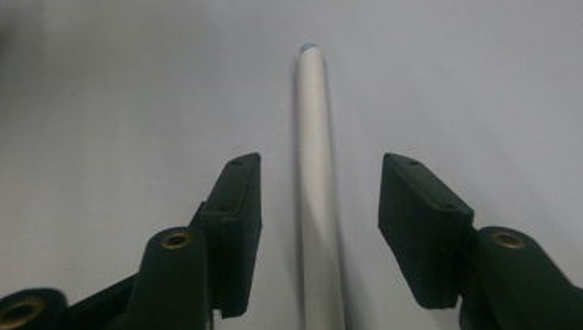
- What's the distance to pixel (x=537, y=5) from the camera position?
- I'd estimate 19.0 centimetres.
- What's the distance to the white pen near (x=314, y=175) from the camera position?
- I'd estimate 14.2 centimetres.
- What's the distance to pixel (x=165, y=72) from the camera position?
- I'd estimate 18.2 centimetres.
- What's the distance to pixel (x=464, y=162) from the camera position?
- I'd estimate 14.6 centimetres.
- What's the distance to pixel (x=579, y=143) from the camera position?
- I'd estimate 14.8 centimetres.
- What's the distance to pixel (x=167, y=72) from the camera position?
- I'd estimate 18.2 centimetres.
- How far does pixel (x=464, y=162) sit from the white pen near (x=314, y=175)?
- Roughly 6.4 centimetres.
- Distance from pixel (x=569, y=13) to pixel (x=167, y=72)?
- approx 21.9 centimetres
